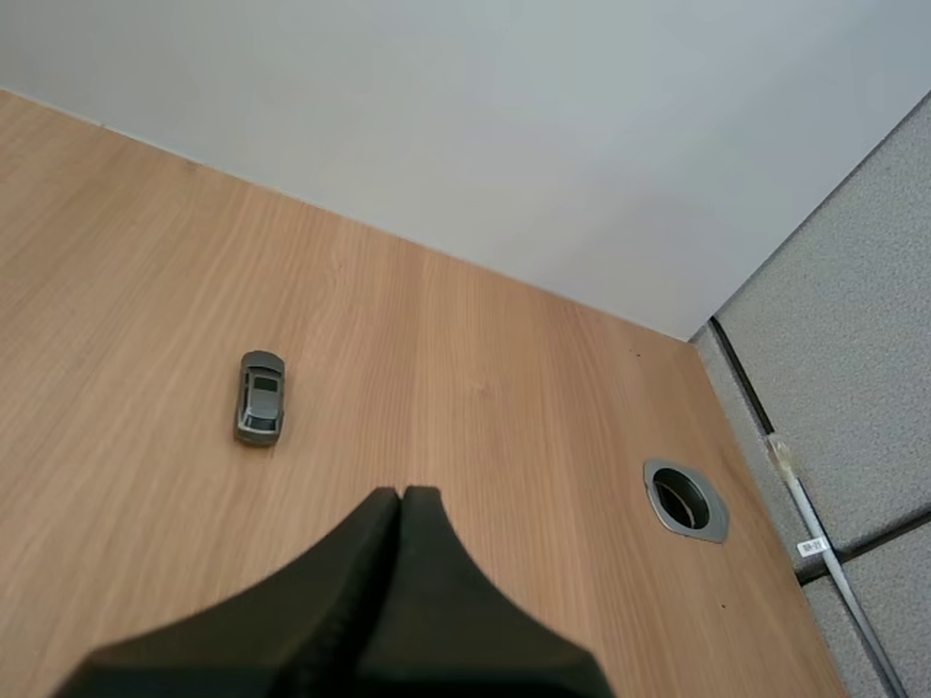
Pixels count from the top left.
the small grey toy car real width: 1.0 in
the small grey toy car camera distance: 12.8 in
